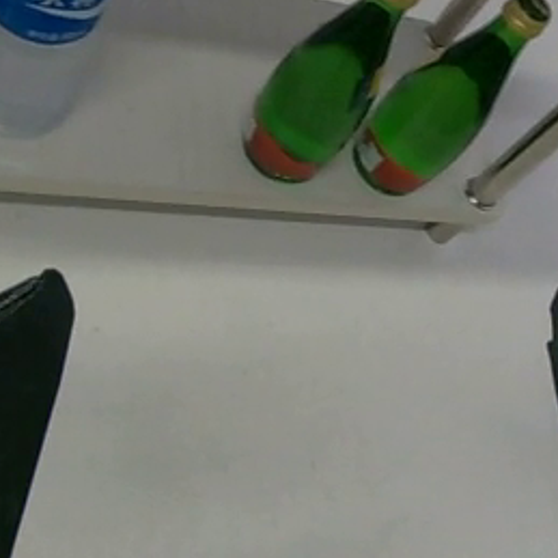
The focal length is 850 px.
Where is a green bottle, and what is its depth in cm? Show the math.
Position in the image: (313, 104)
Opposite edges: (303, 43), (376, 92)
Span in pixels = sqrt((376 - 303)^2 + (92 - 43)^2) = 88 px
Physical span: about 5.4 cm
Depth = focal length * physical span / span in pixels = 850 * 5.4 / 88 = 52.2 cm
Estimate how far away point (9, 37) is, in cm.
44.6
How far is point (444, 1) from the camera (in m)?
0.880
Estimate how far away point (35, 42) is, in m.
0.446
